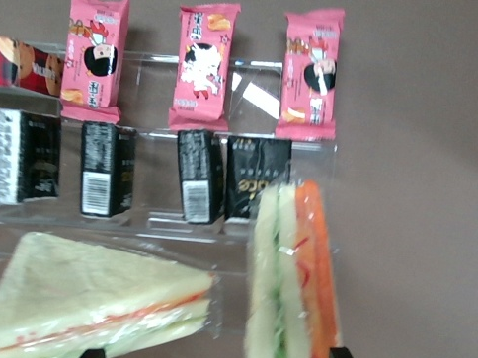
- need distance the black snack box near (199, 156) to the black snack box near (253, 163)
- 4.7 centimeters
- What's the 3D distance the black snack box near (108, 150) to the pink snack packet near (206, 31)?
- 15.2 centimeters
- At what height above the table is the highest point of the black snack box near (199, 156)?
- 14.6 centimeters
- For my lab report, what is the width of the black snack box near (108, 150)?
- 4.2 centimeters
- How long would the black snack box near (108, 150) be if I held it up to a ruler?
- 7.2 centimeters
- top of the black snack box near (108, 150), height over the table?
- 14.5 centimeters
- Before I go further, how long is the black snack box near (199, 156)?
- 7.0 centimeters
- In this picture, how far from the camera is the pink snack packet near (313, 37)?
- 34.6 centimeters
